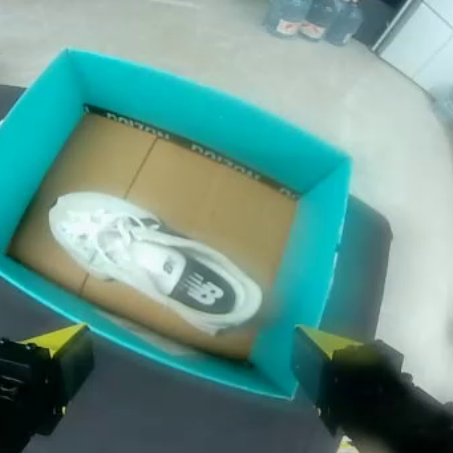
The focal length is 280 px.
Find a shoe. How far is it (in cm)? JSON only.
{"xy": [120, 243], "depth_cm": 30.7}
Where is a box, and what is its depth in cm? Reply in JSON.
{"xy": [233, 132], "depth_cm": 35.5}
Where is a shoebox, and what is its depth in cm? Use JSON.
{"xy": [229, 174], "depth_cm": 43.8}
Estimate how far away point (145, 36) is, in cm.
149.6
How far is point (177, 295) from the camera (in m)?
0.332
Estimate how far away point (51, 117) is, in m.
0.344
